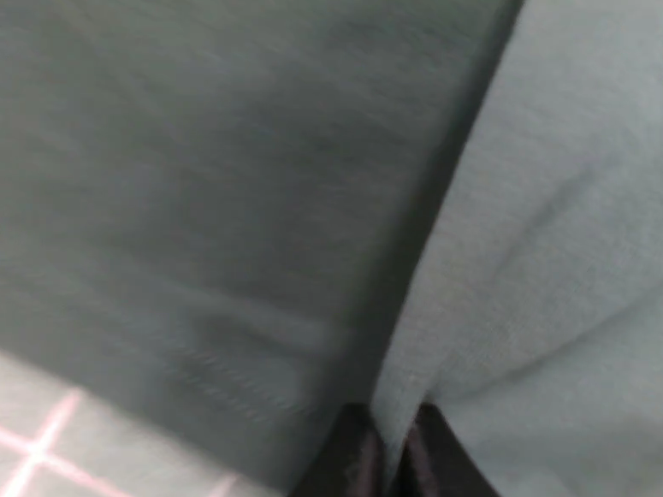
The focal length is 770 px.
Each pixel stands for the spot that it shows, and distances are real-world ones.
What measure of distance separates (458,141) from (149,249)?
0.208 ft

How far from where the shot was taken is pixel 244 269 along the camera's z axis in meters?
0.155

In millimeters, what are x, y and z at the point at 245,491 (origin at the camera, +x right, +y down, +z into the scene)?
(-20, 57, 180)

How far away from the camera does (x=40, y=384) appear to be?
0.557 feet

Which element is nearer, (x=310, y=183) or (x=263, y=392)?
(x=310, y=183)

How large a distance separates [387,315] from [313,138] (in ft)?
0.132

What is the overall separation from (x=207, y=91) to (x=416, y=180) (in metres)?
0.041

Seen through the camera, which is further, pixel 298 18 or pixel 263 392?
pixel 263 392

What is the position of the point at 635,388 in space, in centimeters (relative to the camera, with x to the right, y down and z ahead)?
(6.3, 2.9, 15.8)

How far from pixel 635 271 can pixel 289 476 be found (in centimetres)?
8.9

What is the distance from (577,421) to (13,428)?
0.124 metres

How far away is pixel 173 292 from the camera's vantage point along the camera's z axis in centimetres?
15.8

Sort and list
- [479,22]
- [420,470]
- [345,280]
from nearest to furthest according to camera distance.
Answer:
1. [420,470]
2. [479,22]
3. [345,280]

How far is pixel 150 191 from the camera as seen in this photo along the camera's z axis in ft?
0.487

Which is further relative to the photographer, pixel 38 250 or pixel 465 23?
pixel 38 250

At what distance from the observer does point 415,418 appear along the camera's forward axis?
0.107 metres

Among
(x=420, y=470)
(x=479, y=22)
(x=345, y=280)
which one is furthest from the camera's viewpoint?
(x=345, y=280)

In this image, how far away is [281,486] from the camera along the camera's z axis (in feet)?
0.588

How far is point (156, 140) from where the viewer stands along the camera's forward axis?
0.144 meters

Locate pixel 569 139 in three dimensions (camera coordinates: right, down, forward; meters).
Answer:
(0.043, -0.020, 0.140)

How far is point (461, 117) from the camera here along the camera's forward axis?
0.459 ft

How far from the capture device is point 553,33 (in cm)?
13.4

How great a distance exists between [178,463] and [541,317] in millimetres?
89
